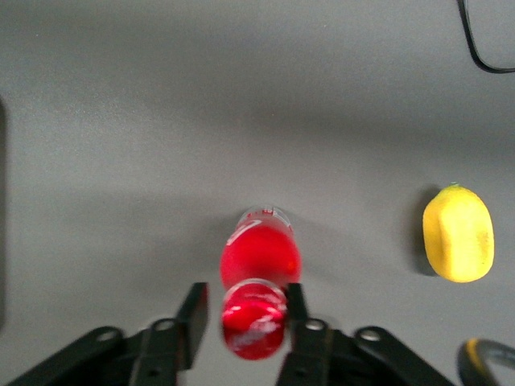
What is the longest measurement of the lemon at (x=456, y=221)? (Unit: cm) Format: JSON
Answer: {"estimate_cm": 8.4}
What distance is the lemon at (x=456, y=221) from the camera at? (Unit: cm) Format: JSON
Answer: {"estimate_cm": 25.6}
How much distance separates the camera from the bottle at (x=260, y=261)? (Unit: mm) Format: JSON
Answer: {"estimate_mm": 160}
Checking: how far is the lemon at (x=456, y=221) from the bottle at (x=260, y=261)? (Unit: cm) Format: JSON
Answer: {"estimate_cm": 19.0}
